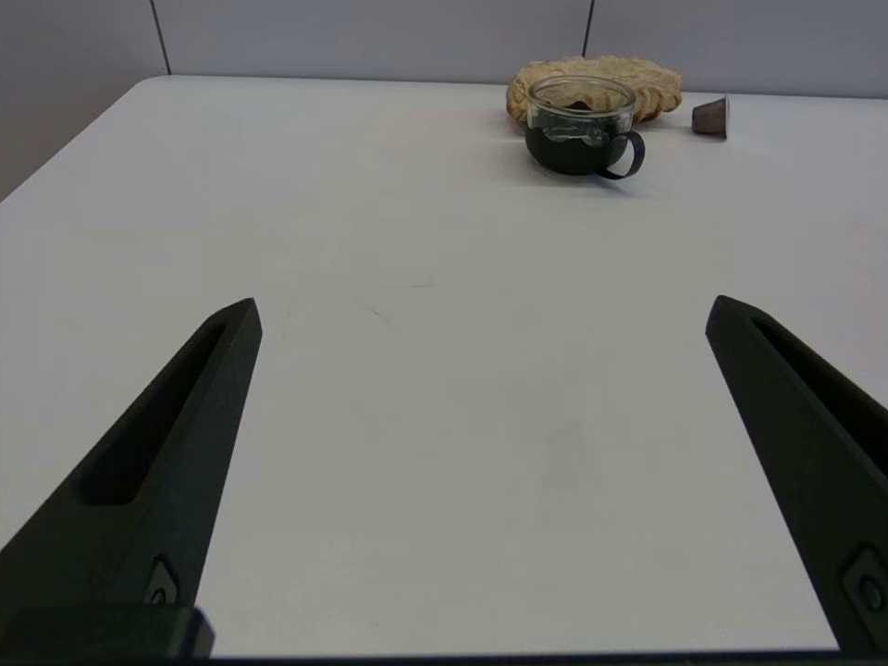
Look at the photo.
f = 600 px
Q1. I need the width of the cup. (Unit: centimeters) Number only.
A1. 7.2

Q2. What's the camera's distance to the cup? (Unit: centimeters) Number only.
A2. 41.1

